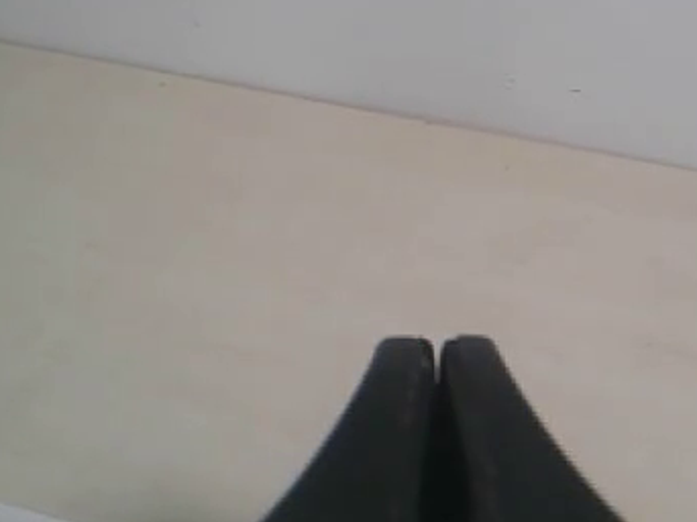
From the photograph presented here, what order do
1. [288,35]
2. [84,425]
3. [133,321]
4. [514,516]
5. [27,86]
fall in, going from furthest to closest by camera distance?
[27,86] → [288,35] → [133,321] → [84,425] → [514,516]

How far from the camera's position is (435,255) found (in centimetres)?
56.5

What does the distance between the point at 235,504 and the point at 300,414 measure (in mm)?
52

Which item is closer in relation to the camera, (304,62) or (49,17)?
(304,62)

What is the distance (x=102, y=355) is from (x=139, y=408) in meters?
0.04

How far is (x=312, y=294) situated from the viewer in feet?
1.81

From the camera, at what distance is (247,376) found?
1.705 ft

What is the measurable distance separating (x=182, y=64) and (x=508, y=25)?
240 millimetres

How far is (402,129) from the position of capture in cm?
64.3

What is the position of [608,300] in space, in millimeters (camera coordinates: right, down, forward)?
(139, 22, 534)

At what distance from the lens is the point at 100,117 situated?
670 millimetres

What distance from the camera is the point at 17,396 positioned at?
1.712 ft

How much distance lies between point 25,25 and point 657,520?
1.736ft

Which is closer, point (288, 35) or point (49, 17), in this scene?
point (288, 35)

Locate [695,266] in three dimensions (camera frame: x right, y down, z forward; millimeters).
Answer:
(191, 3, 546)

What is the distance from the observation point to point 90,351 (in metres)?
0.54

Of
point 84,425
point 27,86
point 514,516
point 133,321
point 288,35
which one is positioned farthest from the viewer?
point 27,86

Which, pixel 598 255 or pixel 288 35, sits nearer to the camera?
pixel 598 255

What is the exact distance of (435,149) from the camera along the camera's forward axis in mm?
627

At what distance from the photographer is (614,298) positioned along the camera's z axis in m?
0.54

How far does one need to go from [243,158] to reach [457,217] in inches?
5.67

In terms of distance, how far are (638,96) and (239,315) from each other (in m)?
0.26

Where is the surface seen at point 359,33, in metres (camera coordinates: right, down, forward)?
(0.006, -0.141, 0.613)
